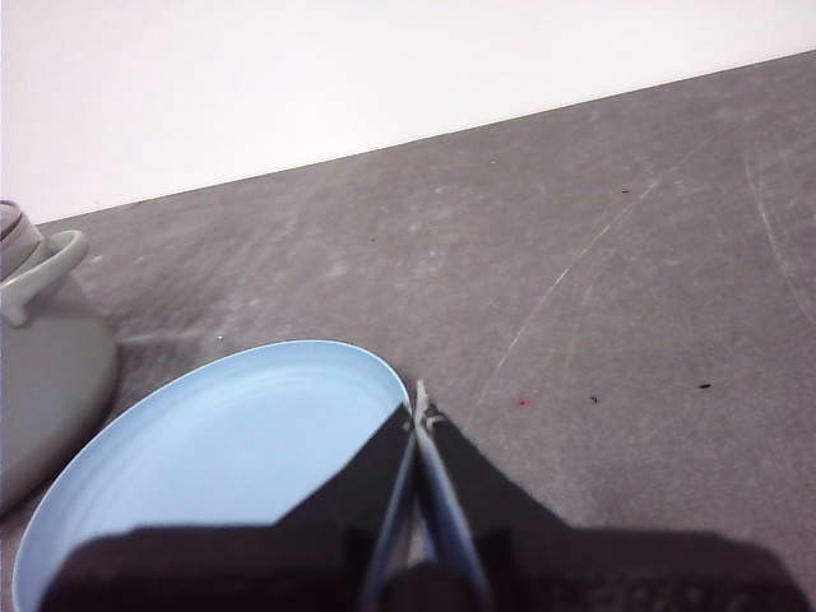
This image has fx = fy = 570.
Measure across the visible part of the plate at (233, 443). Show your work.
Actual size ~ 19.8 cm
Edge pixels: (31, 521), (401, 383)
Apparent size = sqrt((401 - 31)**2 + (521 - 383)**2) = 395 px
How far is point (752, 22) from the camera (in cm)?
66.6
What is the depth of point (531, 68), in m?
0.71
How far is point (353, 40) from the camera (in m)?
0.72
